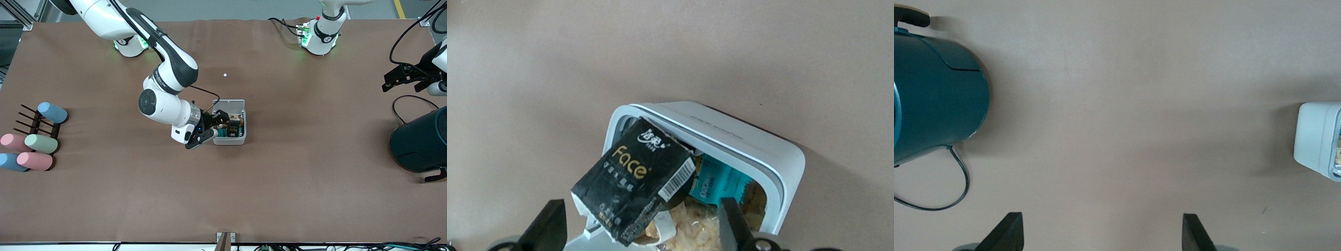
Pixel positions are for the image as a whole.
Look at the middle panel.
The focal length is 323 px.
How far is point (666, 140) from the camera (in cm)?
21.7
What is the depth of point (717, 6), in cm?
34.6
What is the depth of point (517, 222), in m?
0.55
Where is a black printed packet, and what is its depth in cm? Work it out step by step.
Location: (634, 181)
Endpoints: (597, 221), (674, 139)
Span in the image = sqrt((674 - 597)^2 + (221 - 139)^2) = 112 px
Actual span ≈ 7.0 cm
Depth = focal length * actual span / span in the image = 323 * 7.0 / 112 = 20.2 cm
